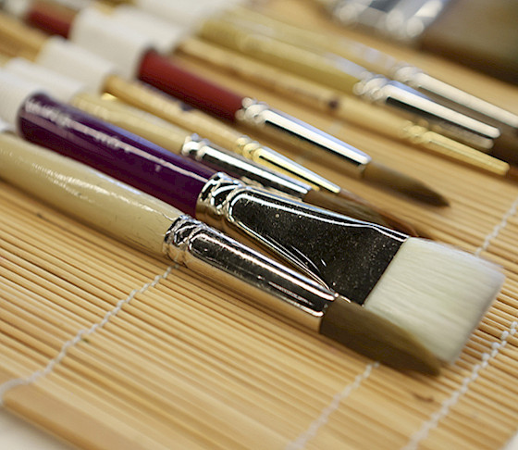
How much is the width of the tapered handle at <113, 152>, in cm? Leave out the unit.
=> 1.1
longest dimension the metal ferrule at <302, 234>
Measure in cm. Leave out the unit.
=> 4.6
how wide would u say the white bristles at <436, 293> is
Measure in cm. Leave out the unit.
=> 2.6
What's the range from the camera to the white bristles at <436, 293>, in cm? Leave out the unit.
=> 21.0
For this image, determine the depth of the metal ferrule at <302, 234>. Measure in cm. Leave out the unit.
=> 22.6
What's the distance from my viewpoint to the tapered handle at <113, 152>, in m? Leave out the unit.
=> 0.242
